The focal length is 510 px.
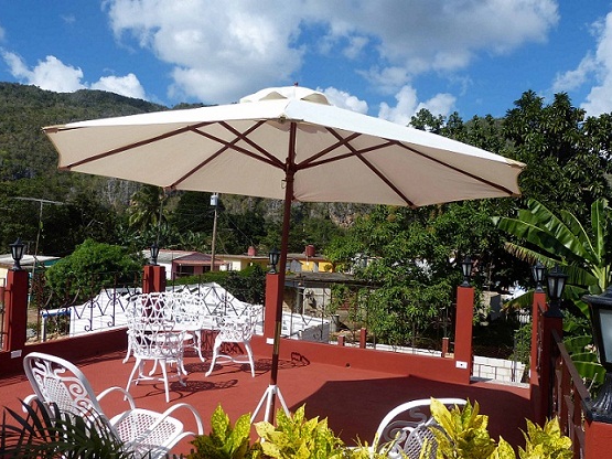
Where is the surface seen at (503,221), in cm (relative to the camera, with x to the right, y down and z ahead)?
(348, -15, 900)

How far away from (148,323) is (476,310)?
12129mm

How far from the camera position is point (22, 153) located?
49623 millimetres

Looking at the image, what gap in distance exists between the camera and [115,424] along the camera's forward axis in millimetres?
2511

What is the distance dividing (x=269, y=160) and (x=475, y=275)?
13589 millimetres

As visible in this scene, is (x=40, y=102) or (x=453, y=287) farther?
(x=40, y=102)

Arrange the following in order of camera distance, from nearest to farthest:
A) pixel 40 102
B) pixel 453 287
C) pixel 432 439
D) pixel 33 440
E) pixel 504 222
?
pixel 33 440 → pixel 432 439 → pixel 504 222 → pixel 453 287 → pixel 40 102

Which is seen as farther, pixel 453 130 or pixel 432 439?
pixel 453 130

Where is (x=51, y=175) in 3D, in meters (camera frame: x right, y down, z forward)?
(-24.17, -5.08, 48.46)

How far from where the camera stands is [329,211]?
195ft

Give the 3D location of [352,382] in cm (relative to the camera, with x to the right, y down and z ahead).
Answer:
(53, 175, 586)

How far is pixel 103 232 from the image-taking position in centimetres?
3564

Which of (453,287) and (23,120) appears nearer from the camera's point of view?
(453,287)

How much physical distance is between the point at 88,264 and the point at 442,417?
21.7m

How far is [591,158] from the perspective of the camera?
50.0 feet

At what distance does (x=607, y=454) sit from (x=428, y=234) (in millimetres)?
12795

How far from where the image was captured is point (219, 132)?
4005 mm

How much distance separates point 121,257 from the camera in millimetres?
23150

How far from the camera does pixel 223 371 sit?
239 inches

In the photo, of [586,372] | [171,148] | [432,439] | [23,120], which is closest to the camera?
[432,439]

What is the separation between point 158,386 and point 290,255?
98.6 ft

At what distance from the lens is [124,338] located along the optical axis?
719 cm

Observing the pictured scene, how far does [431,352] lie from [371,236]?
390 cm
